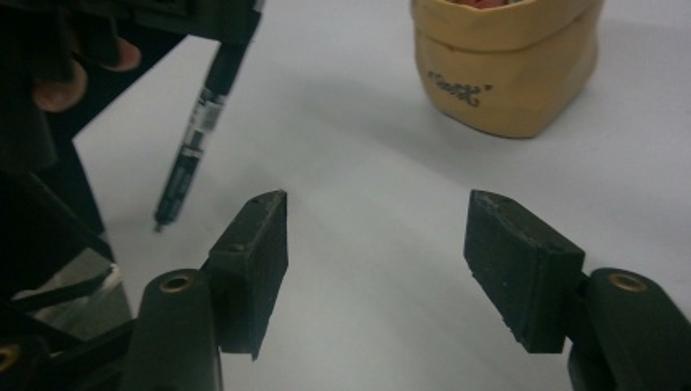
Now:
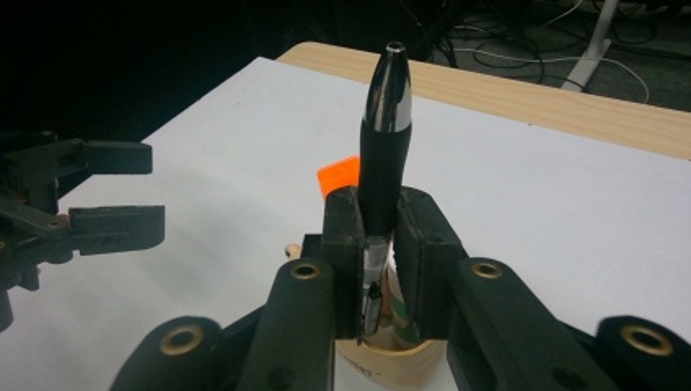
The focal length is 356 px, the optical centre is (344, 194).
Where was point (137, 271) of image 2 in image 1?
[246, 82]
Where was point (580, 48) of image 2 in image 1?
out of view
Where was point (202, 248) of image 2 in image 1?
[303, 55]
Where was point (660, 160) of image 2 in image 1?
out of view
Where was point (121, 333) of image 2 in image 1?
[233, 126]
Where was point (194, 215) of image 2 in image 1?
[295, 33]
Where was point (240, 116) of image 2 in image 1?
out of view
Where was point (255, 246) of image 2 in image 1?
[354, 44]
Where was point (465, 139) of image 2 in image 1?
out of view
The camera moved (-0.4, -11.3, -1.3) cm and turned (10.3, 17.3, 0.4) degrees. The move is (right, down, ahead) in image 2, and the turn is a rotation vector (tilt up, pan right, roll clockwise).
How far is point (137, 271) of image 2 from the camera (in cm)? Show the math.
In image 1: (246, 82)
Lens distortion: small
With the camera's turn undone = (246, 82) rotated by (-10.3, -17.3, -0.4) degrees = (122, 140)
Disparity in y = 140 - 271 = -131 px
Pixels from centre = 140 - 194 = -54 px
Depth = (focal length × move down - pixels from centre × move ahead) / disparity = (356 × (-11.3) - (-54) × (-1.3)) / (-131) = (-4022.8 - 70.2) / (-131) = -4093 / (-131) = 31.2 cm
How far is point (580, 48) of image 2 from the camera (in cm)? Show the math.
In image 1: out of view, so can't triangulate
Depth by eye ≈ 142.0 cm
